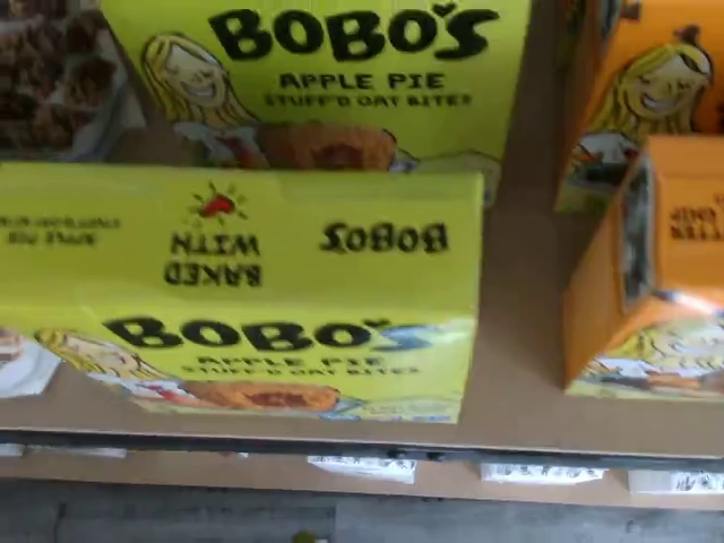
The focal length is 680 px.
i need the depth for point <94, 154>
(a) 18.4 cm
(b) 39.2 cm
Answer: (b) 39.2 cm
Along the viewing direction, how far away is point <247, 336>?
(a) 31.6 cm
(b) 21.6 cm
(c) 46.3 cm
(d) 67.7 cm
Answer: (b) 21.6 cm
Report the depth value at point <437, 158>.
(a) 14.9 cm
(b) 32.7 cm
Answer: (b) 32.7 cm
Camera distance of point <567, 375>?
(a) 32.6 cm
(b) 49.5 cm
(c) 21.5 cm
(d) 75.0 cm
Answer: (a) 32.6 cm
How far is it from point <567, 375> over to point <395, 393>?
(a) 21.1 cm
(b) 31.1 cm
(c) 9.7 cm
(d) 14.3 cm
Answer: (c) 9.7 cm
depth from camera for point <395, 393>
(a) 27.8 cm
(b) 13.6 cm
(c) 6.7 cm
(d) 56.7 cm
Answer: (a) 27.8 cm
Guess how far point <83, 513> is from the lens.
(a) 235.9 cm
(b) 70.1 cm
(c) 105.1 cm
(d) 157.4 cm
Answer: (c) 105.1 cm
